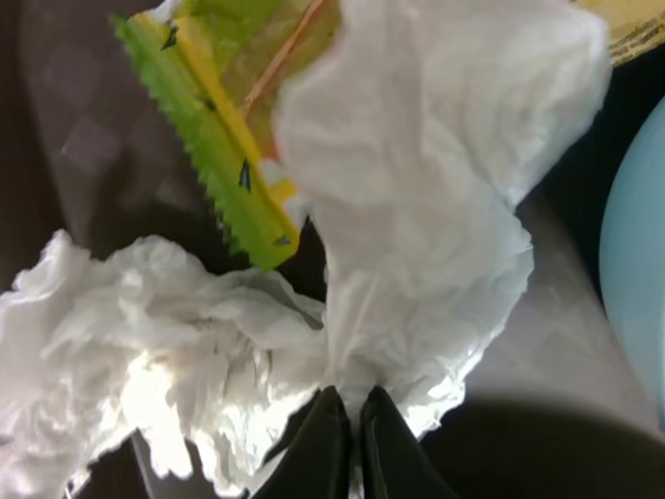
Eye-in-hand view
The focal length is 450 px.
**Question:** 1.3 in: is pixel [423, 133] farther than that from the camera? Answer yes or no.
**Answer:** Yes

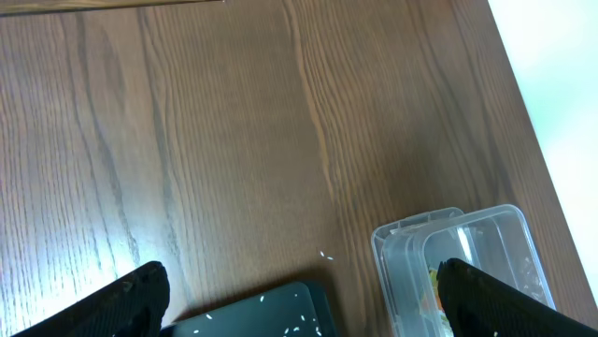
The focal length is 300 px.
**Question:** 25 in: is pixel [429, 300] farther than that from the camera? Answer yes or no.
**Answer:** No

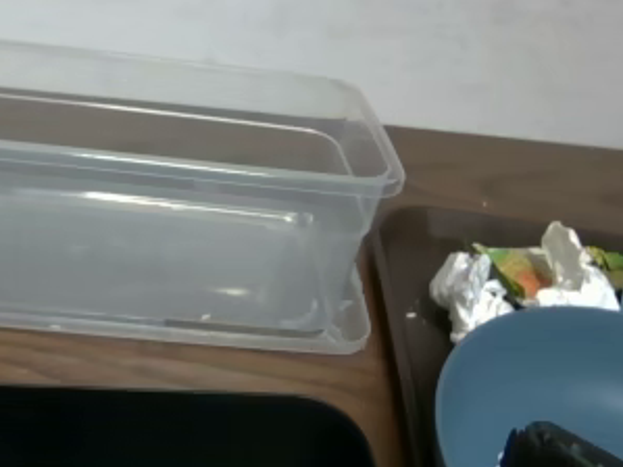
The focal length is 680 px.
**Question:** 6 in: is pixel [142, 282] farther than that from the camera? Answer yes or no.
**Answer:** Yes

